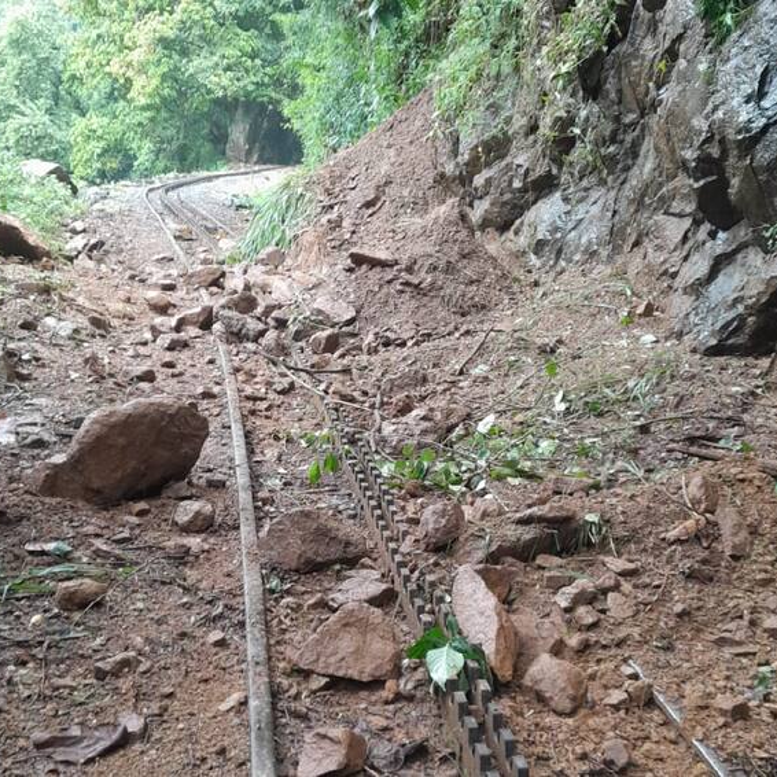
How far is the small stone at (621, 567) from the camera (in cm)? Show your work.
Edges: (601, 560), (640, 570)
Real span ≈ 17.9 cm
Span in pixels = √((640 - 601)² + (570 - 560)²) = 40 px
Focal length ≈ 790 px
Depth = focal length · real span / span in pixels = 790 · 17.9 / 40 = 353.5 cm
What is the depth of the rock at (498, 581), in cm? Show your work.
Edges: (475, 572), (516, 572)
Real span ≈ 17.8 cm
Span in pixels = 516 - 475 = 41 px
Depth = focal length · real span / span in pixels = 790 · 17.8 / 41 = 343.0 cm
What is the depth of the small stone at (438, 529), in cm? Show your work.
Edges: (441, 500), (441, 550)
Real span ≈ 24.6 cm
Span in pixels = 550 - 500 = 50 px
Depth = focal length · real span / span in pixels = 790 · 24.6 / 50 = 388.7 cm
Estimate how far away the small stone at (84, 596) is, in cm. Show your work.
Edges: (54, 596), (108, 590)
Real span ≈ 23.9 cm
Span in pixels = √((108 - 54)² + (596 - 590)²) = 54 px
Depth = focal length · real span / span in pixels = 790 · 23.9 / 54 = 349.6 cm
